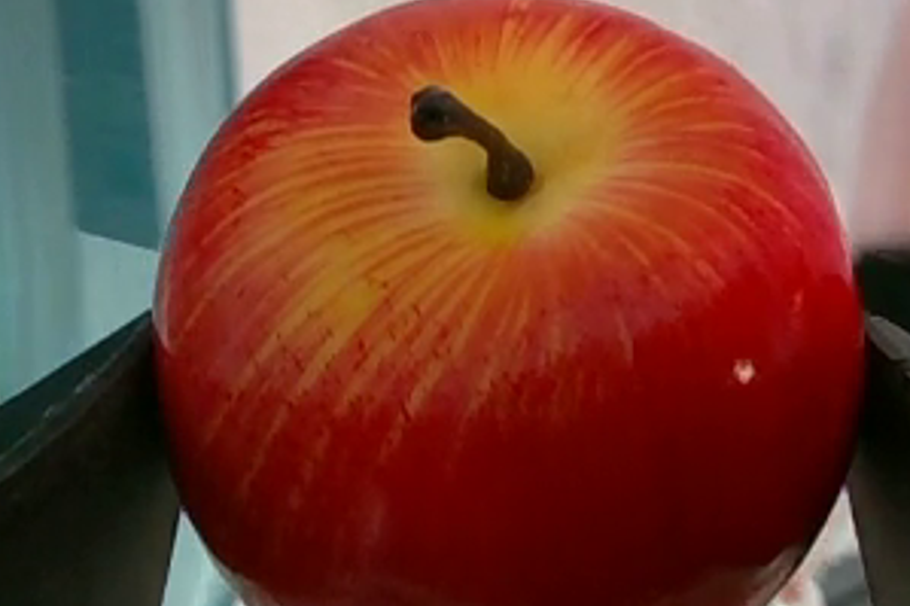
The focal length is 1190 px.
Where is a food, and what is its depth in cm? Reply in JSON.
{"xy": [512, 406], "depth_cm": 10.3}
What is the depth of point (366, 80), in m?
0.123
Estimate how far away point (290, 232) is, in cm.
11.2
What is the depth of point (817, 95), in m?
0.477
